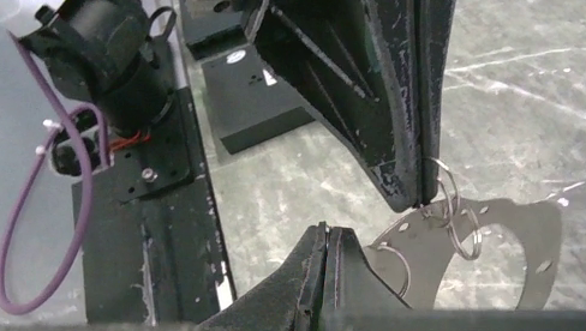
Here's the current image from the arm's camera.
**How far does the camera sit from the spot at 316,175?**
Roughly 44.1 centimetres from the viewpoint.

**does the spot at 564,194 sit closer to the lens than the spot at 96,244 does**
yes

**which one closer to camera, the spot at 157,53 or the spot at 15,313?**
Pretty sure it's the spot at 15,313.

